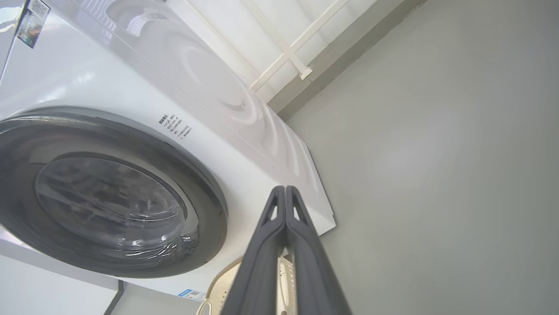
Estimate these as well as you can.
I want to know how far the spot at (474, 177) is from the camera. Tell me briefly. The distance from the camera to the spot at (474, 177) is 445 mm.
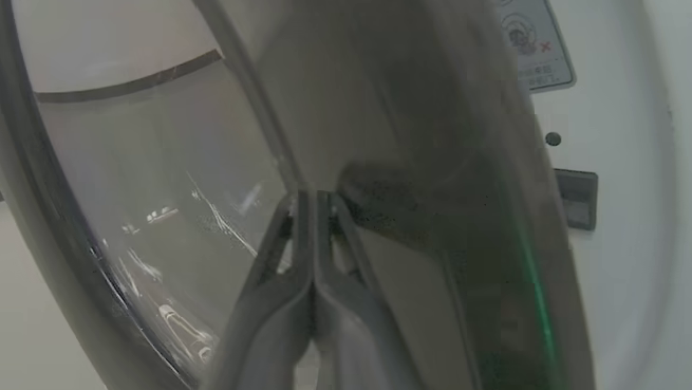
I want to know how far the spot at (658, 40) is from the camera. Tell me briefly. The distance from the camera to the spot at (658, 40) is 163 mm.
